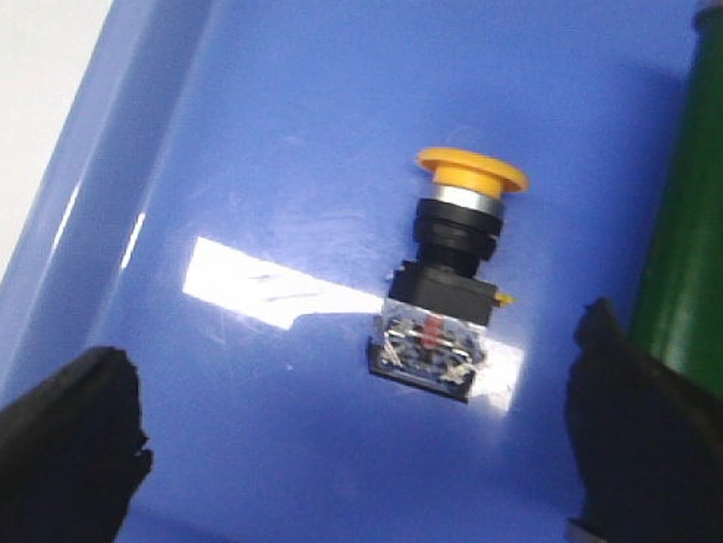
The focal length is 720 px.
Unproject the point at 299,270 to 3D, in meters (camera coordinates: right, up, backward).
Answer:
(-0.022, 0.000, -0.262)

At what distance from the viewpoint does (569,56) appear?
27.1 centimetres

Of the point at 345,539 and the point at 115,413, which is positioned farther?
the point at 345,539

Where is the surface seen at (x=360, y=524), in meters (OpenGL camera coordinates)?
(-0.001, -0.086, -0.253)

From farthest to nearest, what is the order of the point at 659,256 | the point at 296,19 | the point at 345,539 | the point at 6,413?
1. the point at 296,19
2. the point at 345,539
3. the point at 659,256
4. the point at 6,413

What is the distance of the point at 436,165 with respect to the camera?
0.779ft

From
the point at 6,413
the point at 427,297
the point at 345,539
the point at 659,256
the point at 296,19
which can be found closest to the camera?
the point at 6,413

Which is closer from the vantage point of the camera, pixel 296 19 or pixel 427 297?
pixel 427 297

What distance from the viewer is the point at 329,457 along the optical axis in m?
0.26

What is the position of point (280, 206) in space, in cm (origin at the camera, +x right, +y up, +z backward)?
(-3.0, 2.4, -26.5)

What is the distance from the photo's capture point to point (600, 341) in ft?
0.35

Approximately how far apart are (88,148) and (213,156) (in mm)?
46

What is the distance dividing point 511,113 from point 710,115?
0.08m

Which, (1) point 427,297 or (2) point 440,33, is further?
(2) point 440,33

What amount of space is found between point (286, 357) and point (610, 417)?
0.17 m

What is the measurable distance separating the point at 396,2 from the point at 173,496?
0.20 m

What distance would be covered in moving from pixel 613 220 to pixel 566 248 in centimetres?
2.0

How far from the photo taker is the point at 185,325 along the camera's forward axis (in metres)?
0.26

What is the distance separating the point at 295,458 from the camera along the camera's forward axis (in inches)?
10.05

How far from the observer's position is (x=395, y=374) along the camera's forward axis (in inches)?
9.04

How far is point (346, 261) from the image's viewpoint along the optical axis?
0.26 m

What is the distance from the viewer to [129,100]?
0.24 m
